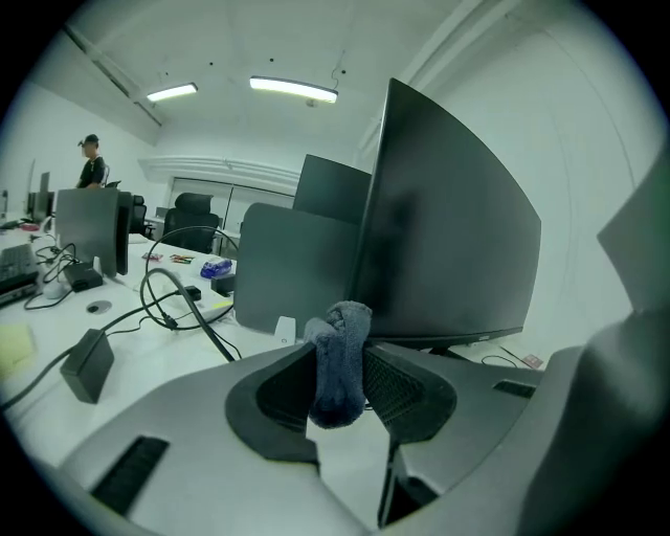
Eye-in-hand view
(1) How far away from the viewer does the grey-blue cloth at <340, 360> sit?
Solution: 87 mm
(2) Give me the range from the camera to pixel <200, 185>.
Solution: 2547 mm
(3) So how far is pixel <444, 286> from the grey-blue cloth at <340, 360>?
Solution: 170 mm
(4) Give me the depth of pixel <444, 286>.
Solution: 182 mm
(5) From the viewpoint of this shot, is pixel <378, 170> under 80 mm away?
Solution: No
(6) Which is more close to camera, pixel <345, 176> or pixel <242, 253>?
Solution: Pixel <242, 253>
